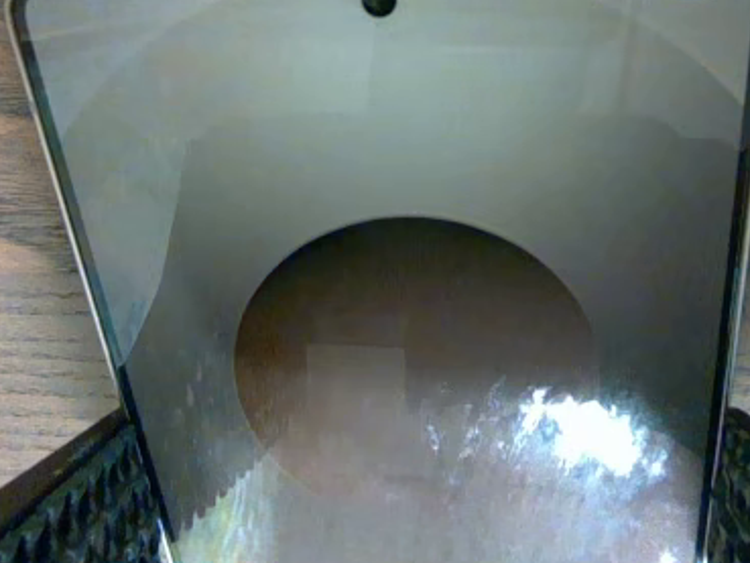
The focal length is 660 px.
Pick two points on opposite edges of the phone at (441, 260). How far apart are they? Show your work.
Real size ≈ 8.2 cm
Opposite edges: (81, 276), (747, 247)
Apparent size = √((747 − 81)² + (276 − 247)²) = 667 px
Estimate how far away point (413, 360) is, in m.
0.08
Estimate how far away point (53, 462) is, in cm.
7.5
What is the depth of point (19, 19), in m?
0.07
